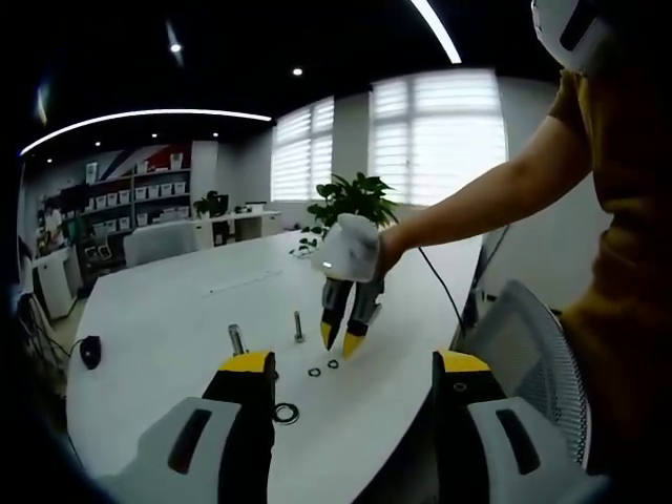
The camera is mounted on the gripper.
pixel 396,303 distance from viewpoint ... 21.0 in
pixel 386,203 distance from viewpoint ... 40.8 in
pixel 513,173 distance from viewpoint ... 8.8 in
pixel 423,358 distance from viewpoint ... 13.1 in
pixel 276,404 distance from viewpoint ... 9.2 in
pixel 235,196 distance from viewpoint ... 174.9 in
